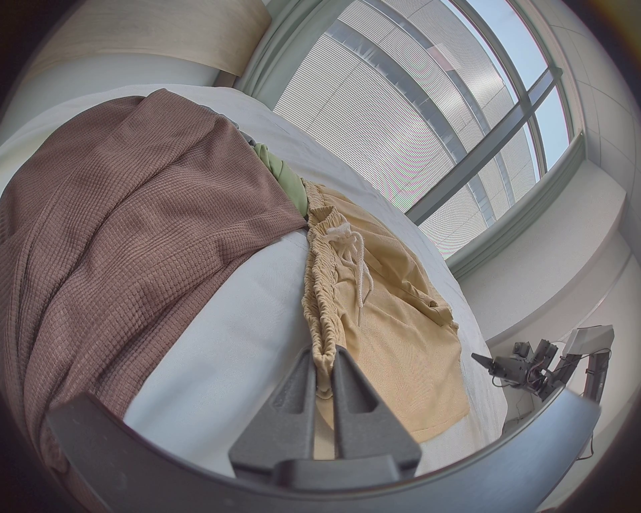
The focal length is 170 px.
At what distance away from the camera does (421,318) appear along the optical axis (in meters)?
0.285

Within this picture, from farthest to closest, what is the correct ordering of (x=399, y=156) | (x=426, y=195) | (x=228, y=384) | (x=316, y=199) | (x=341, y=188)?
(x=426, y=195) > (x=399, y=156) > (x=341, y=188) > (x=316, y=199) > (x=228, y=384)

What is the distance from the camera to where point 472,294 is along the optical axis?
5.015 feet

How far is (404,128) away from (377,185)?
46.6 centimetres

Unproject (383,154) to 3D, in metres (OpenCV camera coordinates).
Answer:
(0.452, -0.727, 1.081)

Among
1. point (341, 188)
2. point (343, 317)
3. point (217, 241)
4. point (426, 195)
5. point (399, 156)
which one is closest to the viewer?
point (217, 241)

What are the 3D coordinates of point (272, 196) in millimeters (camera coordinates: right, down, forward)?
(-50, -63, 173)

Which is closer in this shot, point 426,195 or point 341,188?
point 341,188

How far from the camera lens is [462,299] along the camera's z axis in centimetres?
85.1

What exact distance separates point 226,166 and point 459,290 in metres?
1.358

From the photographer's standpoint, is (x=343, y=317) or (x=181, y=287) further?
(x=343, y=317)

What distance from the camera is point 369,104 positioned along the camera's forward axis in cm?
84.7

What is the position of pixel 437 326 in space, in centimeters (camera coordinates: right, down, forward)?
(25.3, 15.0, 31.4)

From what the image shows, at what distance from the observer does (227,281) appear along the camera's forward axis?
0.095 m

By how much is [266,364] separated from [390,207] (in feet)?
3.303

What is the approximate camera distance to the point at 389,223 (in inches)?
24.11

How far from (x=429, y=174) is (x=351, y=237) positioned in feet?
4.783

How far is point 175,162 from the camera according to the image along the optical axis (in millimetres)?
103

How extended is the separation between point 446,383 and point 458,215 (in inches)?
63.71

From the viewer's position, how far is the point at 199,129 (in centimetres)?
11.9

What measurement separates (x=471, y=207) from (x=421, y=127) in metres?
0.871

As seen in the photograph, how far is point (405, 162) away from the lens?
43.89 inches

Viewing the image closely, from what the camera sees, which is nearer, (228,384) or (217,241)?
(228,384)
